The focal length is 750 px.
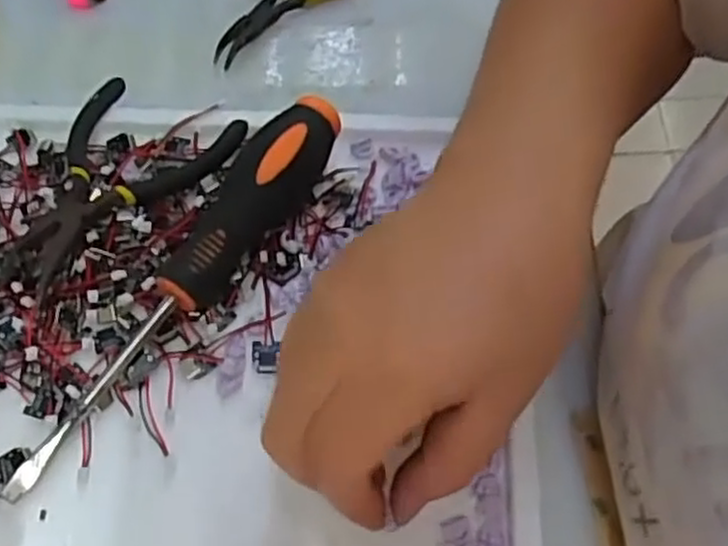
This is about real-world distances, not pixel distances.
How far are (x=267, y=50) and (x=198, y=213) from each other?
5.15 inches

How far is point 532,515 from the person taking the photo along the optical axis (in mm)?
263

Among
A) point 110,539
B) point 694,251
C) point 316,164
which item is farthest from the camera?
point 316,164

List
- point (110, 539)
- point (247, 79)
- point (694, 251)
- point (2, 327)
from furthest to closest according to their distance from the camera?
point (247, 79) → point (2, 327) → point (110, 539) → point (694, 251)

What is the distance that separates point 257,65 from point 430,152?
0.109 metres

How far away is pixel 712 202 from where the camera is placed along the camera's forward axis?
0.236m

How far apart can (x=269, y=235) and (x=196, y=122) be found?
74 millimetres

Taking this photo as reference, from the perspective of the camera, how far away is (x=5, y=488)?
0.258m

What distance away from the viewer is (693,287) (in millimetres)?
224

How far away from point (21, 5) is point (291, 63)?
0.162 m

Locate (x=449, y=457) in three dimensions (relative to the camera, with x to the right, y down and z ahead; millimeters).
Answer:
(26, 58, 240)

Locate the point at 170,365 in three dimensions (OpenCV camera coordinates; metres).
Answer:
(-0.078, 0.037, 0.294)

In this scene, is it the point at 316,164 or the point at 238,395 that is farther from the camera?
the point at 316,164

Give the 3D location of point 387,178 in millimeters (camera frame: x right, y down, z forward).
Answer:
(9, -42, 352)

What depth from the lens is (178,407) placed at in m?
0.286

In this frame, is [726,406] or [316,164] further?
[316,164]

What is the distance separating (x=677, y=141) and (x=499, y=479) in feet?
0.923

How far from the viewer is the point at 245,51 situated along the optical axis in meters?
0.402

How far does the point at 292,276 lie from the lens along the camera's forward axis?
320 mm

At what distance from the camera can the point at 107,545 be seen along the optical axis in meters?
0.259

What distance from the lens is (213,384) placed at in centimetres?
29.4

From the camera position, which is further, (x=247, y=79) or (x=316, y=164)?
(x=247, y=79)
